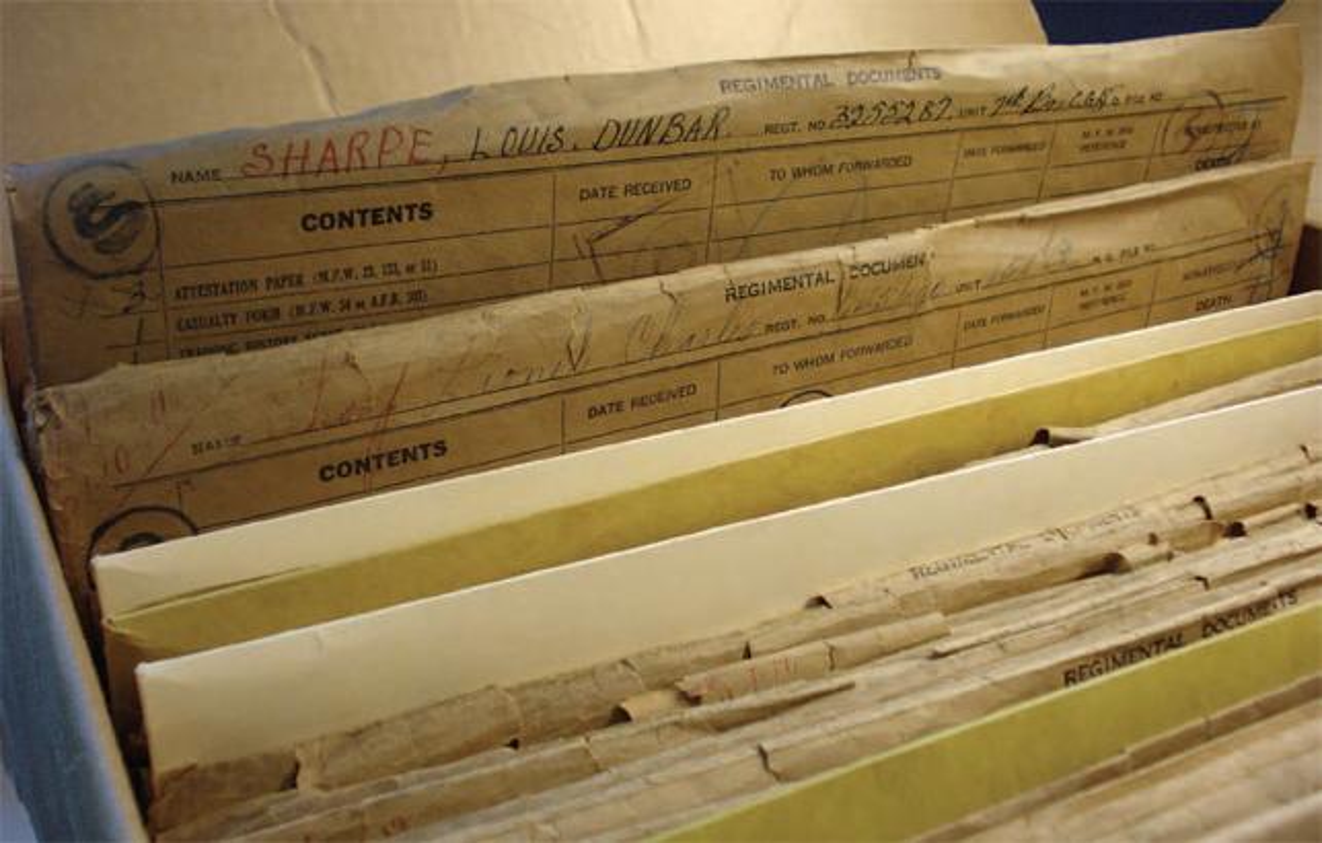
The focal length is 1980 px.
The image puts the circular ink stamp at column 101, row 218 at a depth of 41 centimetres.
